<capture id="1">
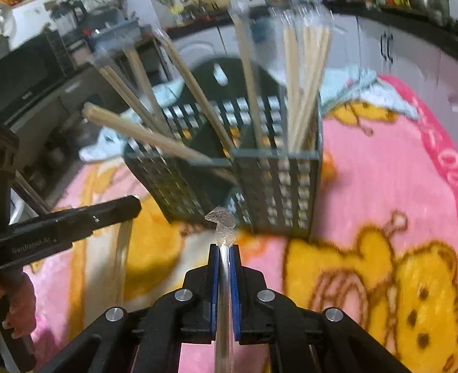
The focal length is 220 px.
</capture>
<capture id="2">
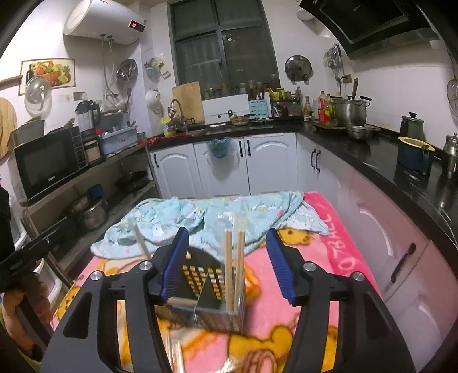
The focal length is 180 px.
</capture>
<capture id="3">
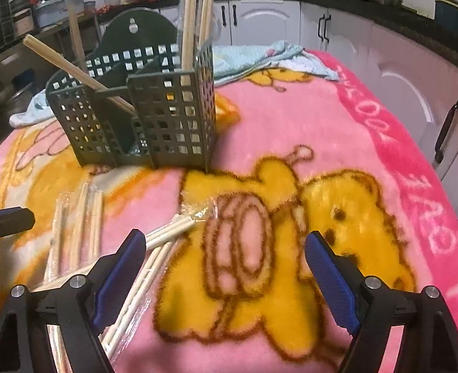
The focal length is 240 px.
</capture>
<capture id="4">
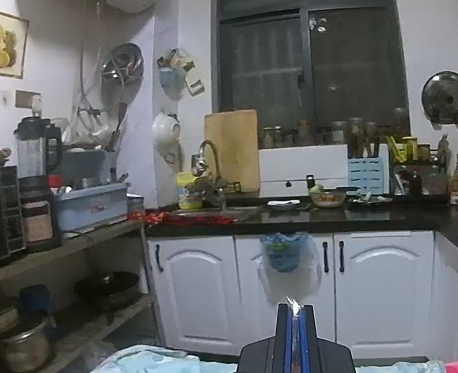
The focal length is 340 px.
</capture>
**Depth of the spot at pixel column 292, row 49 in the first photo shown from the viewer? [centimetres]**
15.3 cm

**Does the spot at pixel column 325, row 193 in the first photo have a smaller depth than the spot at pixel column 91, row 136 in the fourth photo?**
yes

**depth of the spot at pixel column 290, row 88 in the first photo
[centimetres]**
16.7 cm

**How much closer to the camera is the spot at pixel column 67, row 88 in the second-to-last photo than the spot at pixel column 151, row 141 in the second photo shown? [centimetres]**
121.3 cm

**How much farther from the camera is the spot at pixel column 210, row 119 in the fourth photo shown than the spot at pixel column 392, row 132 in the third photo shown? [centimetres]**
171.4 cm

